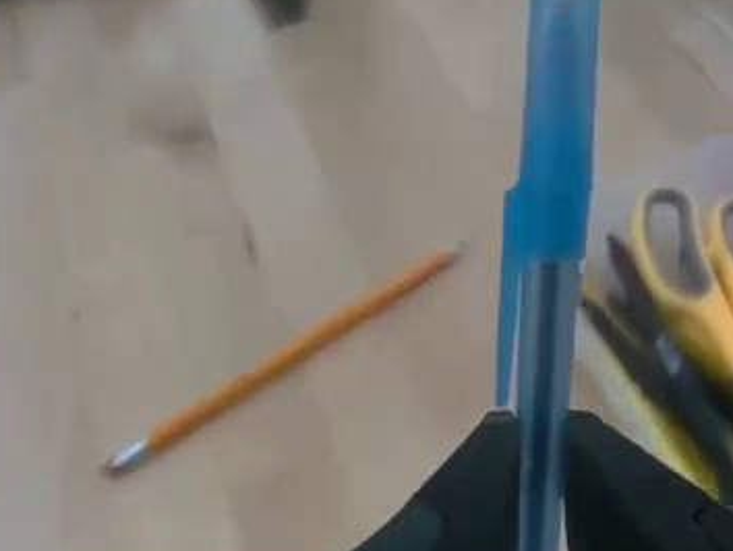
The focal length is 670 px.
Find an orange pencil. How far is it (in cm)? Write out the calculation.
Pixel: (237, 390)
Endpoints: (108, 471), (463, 246)
Apparent span = sqrt((463 - 108)**2 + (471 - 246)**2) = 420 px
Physical span ~ 19.0 cm
Depth = focal length * physical span / apparent span = 670 * 19.0 / 420 = 30.3 cm
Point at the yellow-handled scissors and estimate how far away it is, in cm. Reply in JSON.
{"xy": [715, 303], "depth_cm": 29.5}
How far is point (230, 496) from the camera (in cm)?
27.5
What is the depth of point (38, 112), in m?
0.395
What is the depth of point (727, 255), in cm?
30.8
